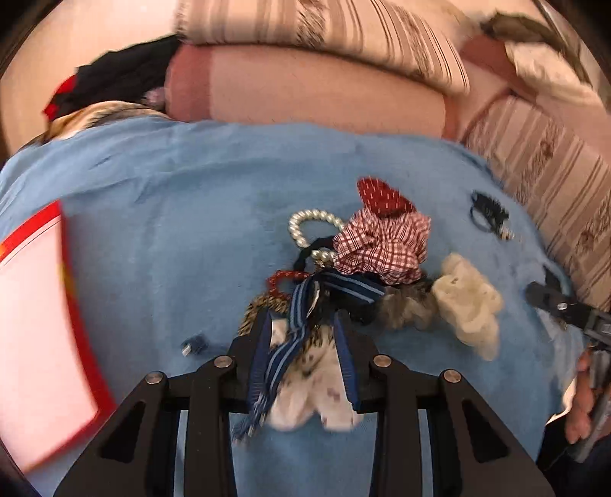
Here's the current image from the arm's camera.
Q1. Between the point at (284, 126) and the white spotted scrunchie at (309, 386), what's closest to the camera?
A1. white spotted scrunchie at (309, 386)

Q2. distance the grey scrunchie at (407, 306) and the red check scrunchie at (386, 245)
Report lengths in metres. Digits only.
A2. 0.046

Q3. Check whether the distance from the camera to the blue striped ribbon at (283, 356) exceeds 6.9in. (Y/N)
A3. N

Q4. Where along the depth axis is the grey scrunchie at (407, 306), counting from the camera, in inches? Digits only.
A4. 5.8

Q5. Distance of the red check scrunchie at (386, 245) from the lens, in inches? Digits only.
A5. 6.3

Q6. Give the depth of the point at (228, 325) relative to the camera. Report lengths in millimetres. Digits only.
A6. 164

